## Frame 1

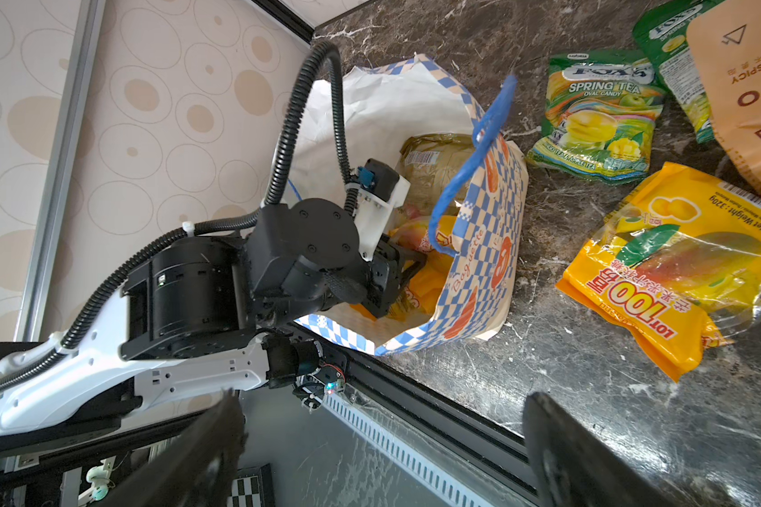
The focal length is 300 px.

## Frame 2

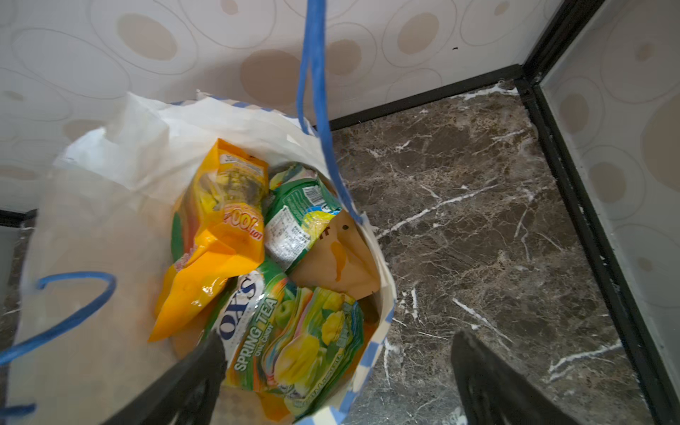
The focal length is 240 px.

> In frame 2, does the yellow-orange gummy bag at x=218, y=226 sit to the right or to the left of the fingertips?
left
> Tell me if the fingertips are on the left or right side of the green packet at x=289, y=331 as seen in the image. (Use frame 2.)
right
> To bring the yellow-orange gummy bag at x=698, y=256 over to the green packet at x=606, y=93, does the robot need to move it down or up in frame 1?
up
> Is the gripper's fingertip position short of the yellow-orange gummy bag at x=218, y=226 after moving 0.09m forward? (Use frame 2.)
yes
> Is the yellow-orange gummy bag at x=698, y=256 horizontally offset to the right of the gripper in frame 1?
yes
